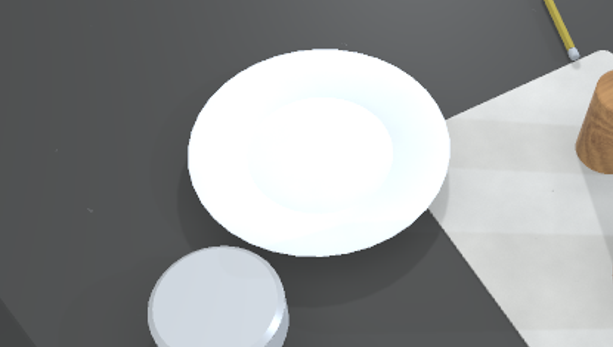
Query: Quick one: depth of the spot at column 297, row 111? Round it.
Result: 60 cm.
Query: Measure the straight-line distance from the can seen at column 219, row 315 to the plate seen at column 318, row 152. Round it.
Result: 16 cm.
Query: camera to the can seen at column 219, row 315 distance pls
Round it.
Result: 47 cm.
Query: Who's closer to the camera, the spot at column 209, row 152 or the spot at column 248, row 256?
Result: The spot at column 248, row 256.
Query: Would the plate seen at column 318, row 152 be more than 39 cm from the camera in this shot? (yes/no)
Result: Yes.
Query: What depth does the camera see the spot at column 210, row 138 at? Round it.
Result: 58 cm.
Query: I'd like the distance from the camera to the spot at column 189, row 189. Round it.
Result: 57 cm.
